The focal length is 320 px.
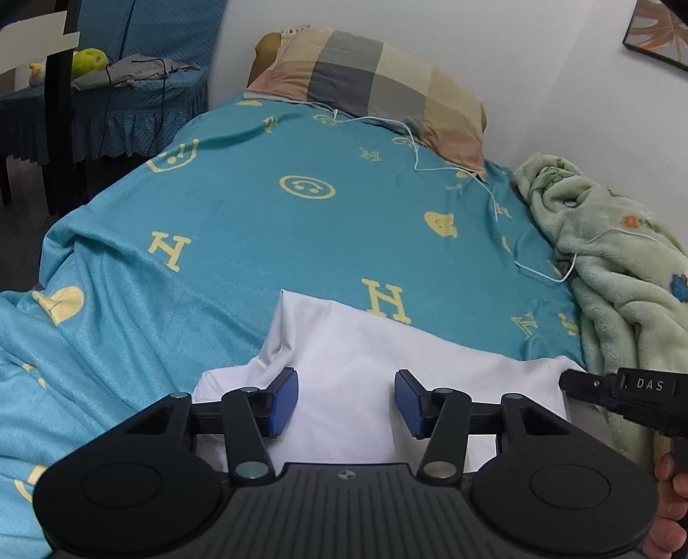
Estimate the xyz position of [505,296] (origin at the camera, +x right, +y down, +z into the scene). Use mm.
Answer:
(215, -5, 398)

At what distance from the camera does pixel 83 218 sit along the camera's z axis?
0.23m

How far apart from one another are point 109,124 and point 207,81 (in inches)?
19.79

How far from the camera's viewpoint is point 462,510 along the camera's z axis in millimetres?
47

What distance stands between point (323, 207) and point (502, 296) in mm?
263

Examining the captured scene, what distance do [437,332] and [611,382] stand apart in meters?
0.17

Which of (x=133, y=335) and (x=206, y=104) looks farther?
(x=206, y=104)

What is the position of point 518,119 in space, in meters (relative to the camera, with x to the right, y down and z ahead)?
(0.734, -0.771, 1.067)

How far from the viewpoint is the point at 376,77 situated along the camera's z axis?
76.4 cm

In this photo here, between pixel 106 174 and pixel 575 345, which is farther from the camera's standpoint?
pixel 106 174

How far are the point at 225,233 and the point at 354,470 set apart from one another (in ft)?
0.92

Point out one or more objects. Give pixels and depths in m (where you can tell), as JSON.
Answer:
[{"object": "white garment", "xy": [366, 366], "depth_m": 0.176}, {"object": "teal bedsheet", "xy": [301, 224], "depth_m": 0.344}, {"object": "blue-covered chair", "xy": [129, 99], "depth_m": 0.573}, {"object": "thin pale cord", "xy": [494, 206]}, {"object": "checked pillow", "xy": [370, 82], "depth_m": 0.760}, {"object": "light green fleece blanket", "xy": [611, 258], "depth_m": 0.403}]

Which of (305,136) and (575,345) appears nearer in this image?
(575,345)

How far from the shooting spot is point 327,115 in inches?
27.42

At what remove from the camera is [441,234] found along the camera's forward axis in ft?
1.45

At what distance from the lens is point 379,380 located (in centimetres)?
17.2

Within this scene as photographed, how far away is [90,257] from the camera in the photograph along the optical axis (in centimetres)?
21.3

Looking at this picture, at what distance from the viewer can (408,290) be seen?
1.062ft
